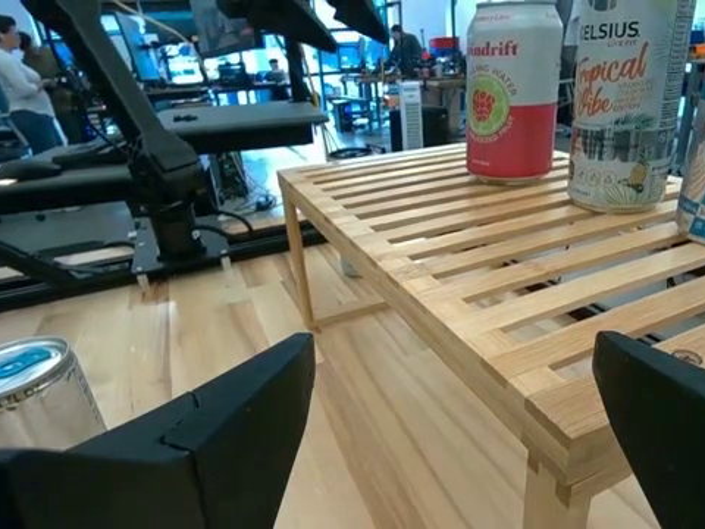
**Question:** Which side of the pale can seen at 632,31, right or left from the camera's view, can a gripper come in from sideways with no risk of bumping the silver can seen at 22,403?
**Answer:** right

**Question:** If the pale can seen at 632,31 were removed, would the number of items to the left of the gripper, from the camera's view, go down?
**Answer:** no

**Question:** In a Cartesian frame with y pointing up over the image, would subtracting the y of the silver can seen at 22,403 from the y of the pale can seen at 632,31 give a positive or negative number?
**Answer:** positive

